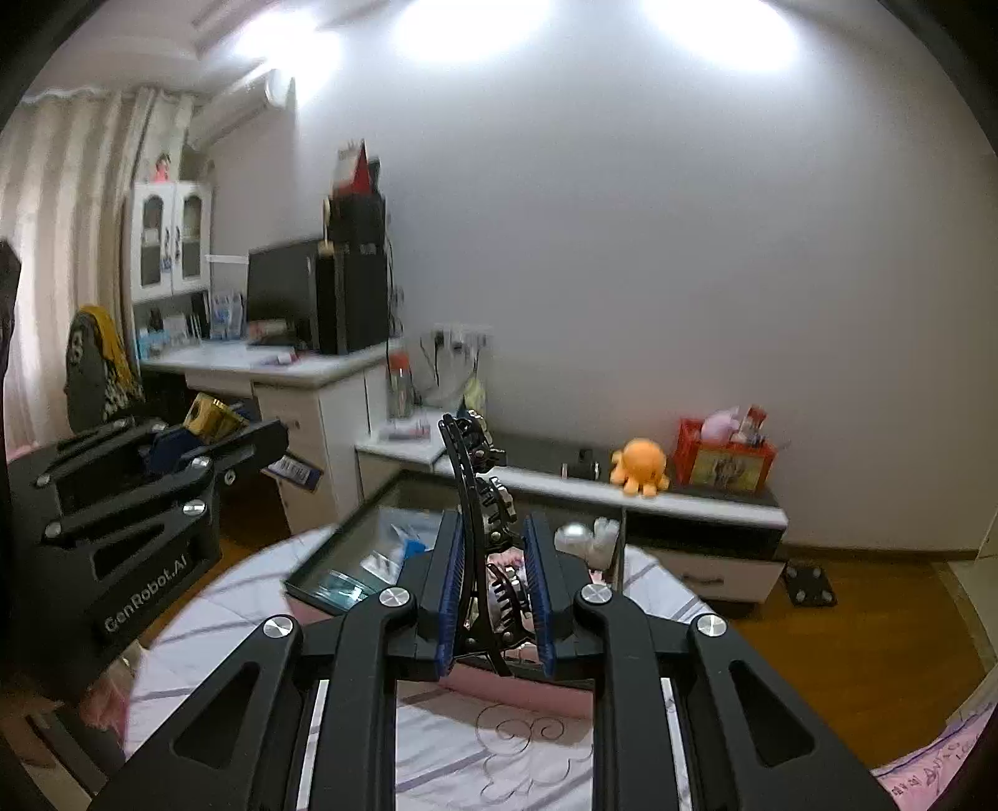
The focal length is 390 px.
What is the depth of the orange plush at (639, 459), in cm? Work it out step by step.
Physical size ≈ 15.3 cm
Edges: (639, 438), (639, 489)
Size in the image = 489 - 438 = 51 px
Depth = focal length × physical size / size in the image = 390 × 15.3 / 51 = 117.0 cm
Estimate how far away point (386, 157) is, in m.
1.239
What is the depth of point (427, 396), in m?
1.530
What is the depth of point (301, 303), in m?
1.389
